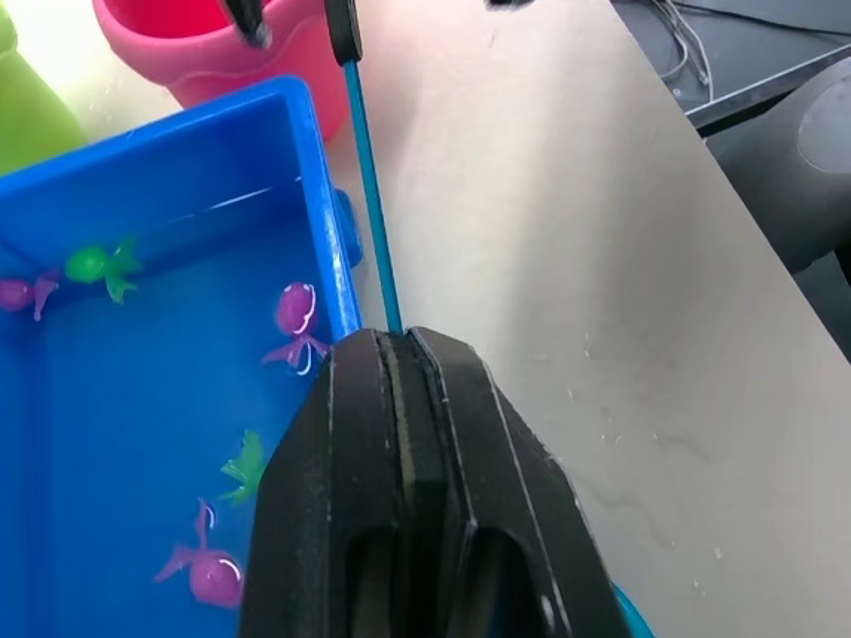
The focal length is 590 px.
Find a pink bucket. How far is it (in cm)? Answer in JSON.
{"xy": [185, 45], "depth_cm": 24.1}
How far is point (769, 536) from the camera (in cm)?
21.9
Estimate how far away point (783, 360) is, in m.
0.240
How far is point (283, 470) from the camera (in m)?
0.062
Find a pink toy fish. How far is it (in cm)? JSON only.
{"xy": [296, 319], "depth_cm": 27.2}
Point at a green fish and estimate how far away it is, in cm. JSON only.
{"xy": [88, 263], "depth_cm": 28.1}
